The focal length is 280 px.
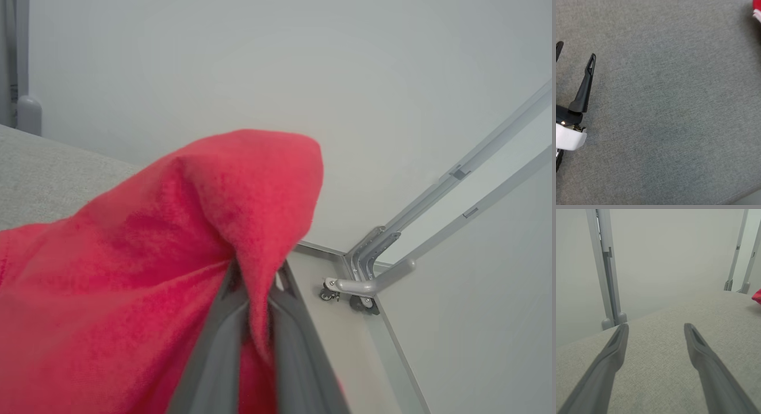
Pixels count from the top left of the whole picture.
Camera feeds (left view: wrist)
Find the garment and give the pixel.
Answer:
[146,270]

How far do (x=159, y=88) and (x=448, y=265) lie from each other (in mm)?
741

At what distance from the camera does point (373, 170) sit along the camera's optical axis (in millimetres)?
758

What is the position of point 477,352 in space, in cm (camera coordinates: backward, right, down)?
(-55.5, 39.6, 28.7)

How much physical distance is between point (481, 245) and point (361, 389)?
447mm

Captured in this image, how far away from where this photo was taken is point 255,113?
1.996ft

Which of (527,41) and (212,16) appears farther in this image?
(527,41)

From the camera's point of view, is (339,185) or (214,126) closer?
(214,126)

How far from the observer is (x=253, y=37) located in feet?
1.703

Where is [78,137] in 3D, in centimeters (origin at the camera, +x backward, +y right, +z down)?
(-56.1, -40.7, -14.3)

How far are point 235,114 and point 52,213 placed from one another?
1.397 ft

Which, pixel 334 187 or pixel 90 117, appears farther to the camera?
pixel 334 187

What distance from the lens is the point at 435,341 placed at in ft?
2.120

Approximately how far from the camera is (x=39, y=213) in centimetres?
23.8

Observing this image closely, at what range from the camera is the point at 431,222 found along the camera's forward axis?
83.6 centimetres

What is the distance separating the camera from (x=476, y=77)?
635mm

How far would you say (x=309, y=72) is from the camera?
57.6 cm

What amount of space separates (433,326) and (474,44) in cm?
60.0
